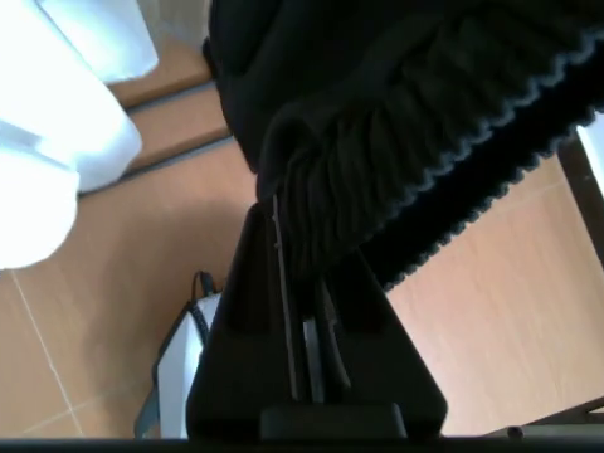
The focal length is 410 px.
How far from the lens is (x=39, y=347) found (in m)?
0.988

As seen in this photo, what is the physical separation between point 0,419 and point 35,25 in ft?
3.450

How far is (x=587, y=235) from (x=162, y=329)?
4.544ft

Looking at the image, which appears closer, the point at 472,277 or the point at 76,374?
the point at 76,374

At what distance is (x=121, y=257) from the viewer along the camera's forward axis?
1057 millimetres

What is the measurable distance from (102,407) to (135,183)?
1.953ft

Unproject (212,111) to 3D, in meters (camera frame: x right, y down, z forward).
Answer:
(-0.254, -0.326, 1.144)

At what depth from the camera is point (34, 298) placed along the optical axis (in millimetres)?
993

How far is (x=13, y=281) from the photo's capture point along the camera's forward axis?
98.3cm

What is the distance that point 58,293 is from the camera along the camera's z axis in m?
1.009

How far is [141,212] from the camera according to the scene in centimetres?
107.8

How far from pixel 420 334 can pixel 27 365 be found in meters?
1.093

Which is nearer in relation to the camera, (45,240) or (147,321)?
(45,240)

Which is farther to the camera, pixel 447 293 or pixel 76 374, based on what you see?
pixel 447 293

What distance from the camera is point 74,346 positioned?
3.316 ft

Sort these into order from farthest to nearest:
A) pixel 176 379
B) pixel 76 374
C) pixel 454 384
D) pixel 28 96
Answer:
pixel 454 384, pixel 76 374, pixel 176 379, pixel 28 96

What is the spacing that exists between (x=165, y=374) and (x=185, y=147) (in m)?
0.600

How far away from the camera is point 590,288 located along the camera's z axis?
1.441 m

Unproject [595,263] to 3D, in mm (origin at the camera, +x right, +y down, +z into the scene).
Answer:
(967, 123, 1453)

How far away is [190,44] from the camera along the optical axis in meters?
1.141

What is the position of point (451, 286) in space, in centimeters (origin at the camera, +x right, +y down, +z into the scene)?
(45.2, 18.2, 130.6)

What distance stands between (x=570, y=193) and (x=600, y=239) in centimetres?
17.7

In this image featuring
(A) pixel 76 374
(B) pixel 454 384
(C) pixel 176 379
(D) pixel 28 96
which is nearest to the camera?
(D) pixel 28 96
